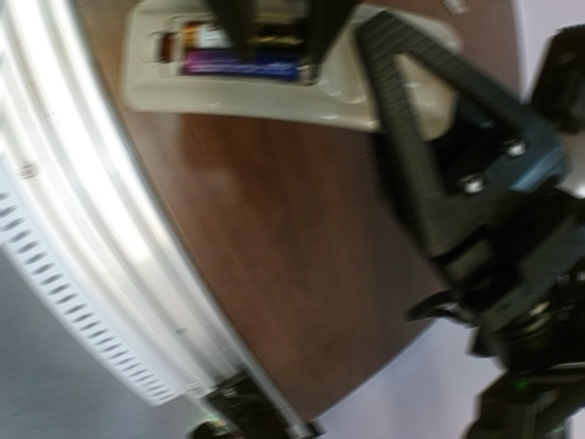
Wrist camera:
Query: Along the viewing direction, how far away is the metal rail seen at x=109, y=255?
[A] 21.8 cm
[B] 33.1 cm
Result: A
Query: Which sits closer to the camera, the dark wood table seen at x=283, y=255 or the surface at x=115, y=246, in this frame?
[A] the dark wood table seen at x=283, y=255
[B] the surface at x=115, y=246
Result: B
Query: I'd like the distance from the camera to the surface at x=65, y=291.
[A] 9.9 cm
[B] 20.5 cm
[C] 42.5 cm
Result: B
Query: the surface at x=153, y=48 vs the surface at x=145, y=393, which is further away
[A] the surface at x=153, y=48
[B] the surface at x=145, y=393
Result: B
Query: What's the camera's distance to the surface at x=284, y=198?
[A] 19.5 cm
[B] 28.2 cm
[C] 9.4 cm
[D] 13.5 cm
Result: B
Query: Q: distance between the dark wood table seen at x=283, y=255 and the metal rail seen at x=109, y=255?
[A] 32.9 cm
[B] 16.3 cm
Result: B
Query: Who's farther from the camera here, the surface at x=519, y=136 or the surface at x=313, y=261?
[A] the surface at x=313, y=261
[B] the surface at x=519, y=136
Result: A
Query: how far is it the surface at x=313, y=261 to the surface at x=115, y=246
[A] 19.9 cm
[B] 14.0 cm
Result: A
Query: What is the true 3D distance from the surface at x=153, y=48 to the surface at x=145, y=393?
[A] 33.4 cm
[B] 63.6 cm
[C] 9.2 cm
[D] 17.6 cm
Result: A
